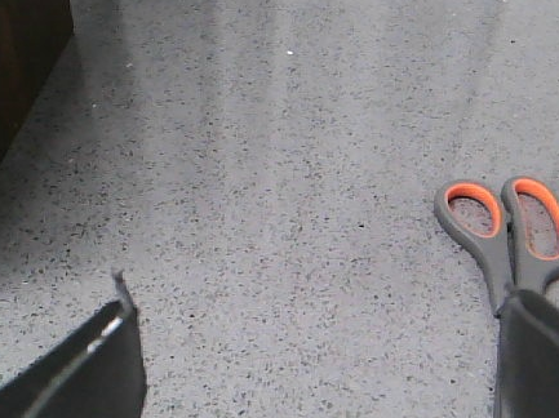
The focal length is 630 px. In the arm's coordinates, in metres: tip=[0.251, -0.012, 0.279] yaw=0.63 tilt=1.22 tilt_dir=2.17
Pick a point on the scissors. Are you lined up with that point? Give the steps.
Scissors: at (513, 265)
Spot straight below the gripper: below the picture
Gap right in the picture ≈ 0.118 m
Gap up in the picture ≈ 0.157 m
Picture right, in the arm's axes = (cos(yaw), sin(yaw)) = (cos(0.63), sin(0.63)) = (0.808, 0.589)
Picture up, in the arm's axes = (-sin(yaw), cos(yaw)) = (-0.589, 0.808)
Move = gap right × picture right + gap up × picture up = 0.118 × (0.808, 0.589) + 0.157 × (-0.589, 0.808) = (0.003, 0.196) m
Target = tip + move = (0.251, -0.012) + (0.003, 0.196) = (0.254, 0.184) m
Length of the move = √(0.003² + 0.196²) = 0.196 m
Lined up (within 0.02 m)? 0.196 ≥ 0.02, so no
